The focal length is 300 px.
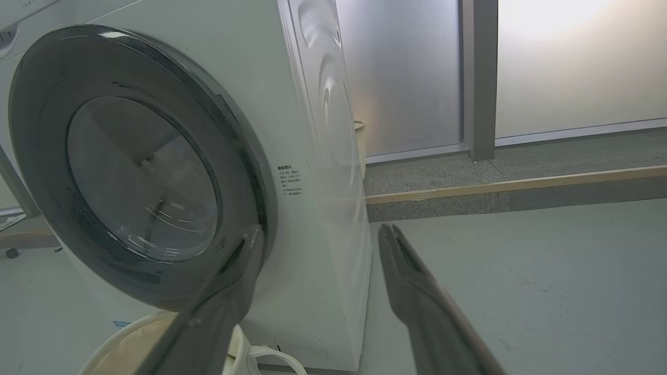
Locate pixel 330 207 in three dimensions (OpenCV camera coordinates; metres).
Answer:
(-0.006, 0.031, 0.468)

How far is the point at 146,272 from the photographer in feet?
1.69

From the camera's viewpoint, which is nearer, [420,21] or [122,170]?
[122,170]

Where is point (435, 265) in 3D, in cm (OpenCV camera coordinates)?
(27.8, 21.2, 82.0)

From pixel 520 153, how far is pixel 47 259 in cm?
201.1

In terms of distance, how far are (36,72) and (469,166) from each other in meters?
1.15

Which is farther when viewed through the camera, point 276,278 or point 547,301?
point 547,301

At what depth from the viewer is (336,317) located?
0.50 metres

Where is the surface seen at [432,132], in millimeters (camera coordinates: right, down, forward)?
(393, -224, 1206)

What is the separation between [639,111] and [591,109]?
16.0 cm

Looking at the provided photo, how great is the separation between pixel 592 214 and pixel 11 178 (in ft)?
8.27

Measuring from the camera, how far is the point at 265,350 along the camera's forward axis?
1.532 feet

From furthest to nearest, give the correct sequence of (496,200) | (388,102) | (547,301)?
(388,102) → (496,200) → (547,301)

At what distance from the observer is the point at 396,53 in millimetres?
1097

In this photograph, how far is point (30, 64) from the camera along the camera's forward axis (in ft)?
1.31

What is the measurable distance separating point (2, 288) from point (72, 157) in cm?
115.2

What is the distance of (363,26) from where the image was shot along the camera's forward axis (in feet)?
3.52

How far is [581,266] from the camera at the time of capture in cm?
72.0

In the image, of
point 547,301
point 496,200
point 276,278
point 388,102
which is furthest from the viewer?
point 388,102

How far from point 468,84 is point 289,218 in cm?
93.1

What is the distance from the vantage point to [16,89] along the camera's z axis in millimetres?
420

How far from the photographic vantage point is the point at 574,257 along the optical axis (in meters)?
0.75

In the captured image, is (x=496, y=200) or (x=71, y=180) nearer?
(x=71, y=180)
